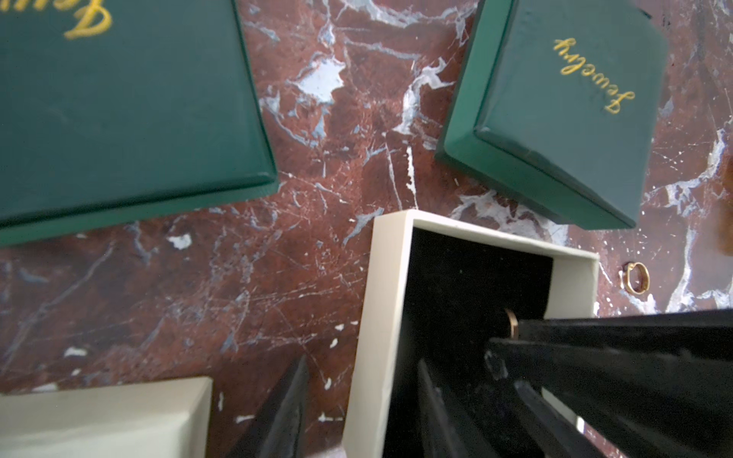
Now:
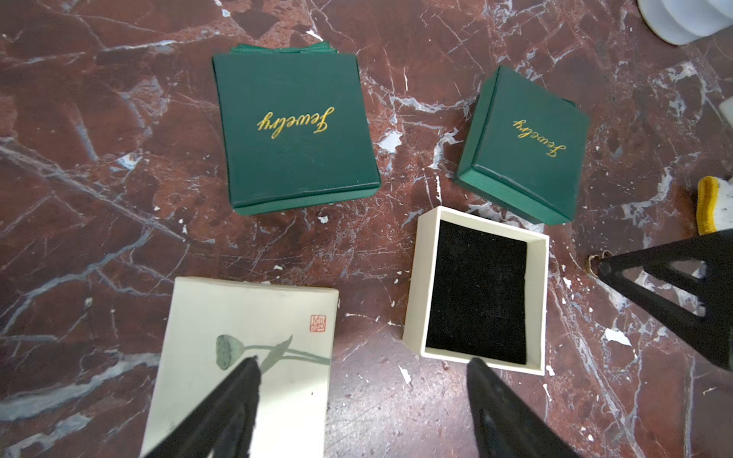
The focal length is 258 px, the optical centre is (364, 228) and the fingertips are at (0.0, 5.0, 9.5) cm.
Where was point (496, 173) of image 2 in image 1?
[520, 143]
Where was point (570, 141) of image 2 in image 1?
[641, 85]
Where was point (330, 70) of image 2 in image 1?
out of view
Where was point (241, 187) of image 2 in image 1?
out of view
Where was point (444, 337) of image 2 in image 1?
[415, 441]
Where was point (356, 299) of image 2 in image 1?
[255, 387]
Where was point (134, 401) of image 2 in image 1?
out of view
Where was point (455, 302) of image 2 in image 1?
[434, 374]
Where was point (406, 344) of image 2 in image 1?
[347, 455]
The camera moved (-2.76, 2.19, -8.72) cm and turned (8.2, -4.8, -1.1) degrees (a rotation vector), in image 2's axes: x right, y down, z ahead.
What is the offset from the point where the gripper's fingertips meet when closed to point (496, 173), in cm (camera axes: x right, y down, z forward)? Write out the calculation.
Same point in image 1: (520, 143)
Lens distortion: small
Corrected for the turn = (520, 143) rotated by (-8.2, 4.8, 1.1) degrees = (546, 182)
Shift in x = 546 − 496 = 50 px
Pixels from centre = 546 − 364 = 182 px
Depth = (focal length × move right − pixels from centre × move ahead) ÷ shift = (258 × (-2.76) − 182 × (-8.72)) ÷ 50 = (-712.08 − (-1587.04)) ÷ 50 = 874.96 ÷ 50 = 17.5 cm
Right of the camera ≈ 8.9 cm
Down from the camera ≈ -3.5 cm
Offset = (right, down, depth) − fingertips = (8.9, -3.5, 17.5) − (0.0, 5.0, 9.5) = (8.9, -8.5, 8.0) cm
Between the fingers? no
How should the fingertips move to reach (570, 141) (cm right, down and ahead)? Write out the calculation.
Same point in image 1: (641, 85)
Lens distortion: small
Corrected for the turn = (641, 85) rotated by (-8.2, 4.8, 1.1) degrees = (673, 124)
Shift in x = 673 − 570 = 103 px
Pixels from centre = 673 − 364 = 309 px
Depth = (focal length × move right − pixels from centre × move ahead) ÷ shift = (258 × (-2.76) − 309 × (-8.72)) ÷ 103 = (-712.08 − (-2694.48)) ÷ 103 = 1982.4 ÷ 103 = 19.2 cm
Right of the camera ≈ 15.4 cm
Down from the camera ≈ -6.1 cm
Offset = (right, down, depth) − fingertips = (15.4, -6.1, 19.2) − (0.0, 5.0, 9.5) = (15.4, -11.1, 9.7) cm
Between the fingers? no
